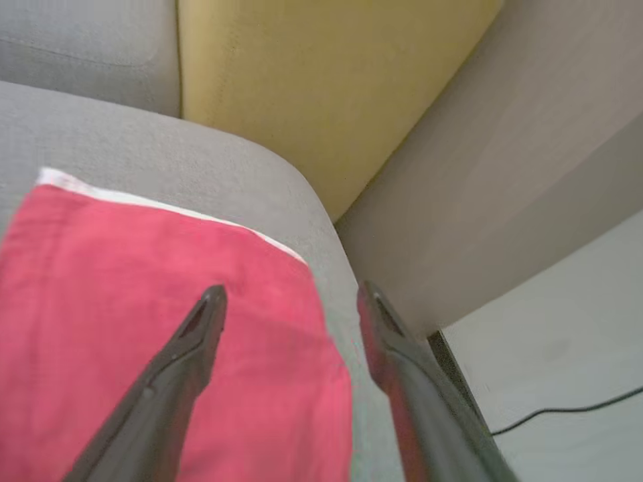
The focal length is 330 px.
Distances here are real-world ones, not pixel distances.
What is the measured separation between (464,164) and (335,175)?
0.176 meters

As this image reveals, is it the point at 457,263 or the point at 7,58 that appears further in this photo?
the point at 457,263

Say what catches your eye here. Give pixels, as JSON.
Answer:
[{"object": "folded red garment", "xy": [112, 322]}]

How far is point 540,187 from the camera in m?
0.405

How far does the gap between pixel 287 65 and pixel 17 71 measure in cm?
28.6

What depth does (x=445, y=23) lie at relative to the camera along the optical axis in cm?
37.9

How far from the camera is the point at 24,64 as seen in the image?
32.2 cm

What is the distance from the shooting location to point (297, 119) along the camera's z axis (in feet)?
1.374

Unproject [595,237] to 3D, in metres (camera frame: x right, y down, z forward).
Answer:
(0.367, -0.004, 0.473)

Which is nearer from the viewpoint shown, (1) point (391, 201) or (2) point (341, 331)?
(2) point (341, 331)

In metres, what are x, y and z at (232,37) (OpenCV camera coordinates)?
(-0.098, -0.222, 0.366)

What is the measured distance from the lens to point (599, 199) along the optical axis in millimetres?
408

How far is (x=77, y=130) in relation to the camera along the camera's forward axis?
24.0 centimetres

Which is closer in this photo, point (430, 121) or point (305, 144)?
point (305, 144)

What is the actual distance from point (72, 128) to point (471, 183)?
0.453 meters

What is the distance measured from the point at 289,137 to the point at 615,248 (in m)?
0.459

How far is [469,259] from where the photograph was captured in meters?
0.482

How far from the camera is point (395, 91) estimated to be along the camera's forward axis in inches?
16.78
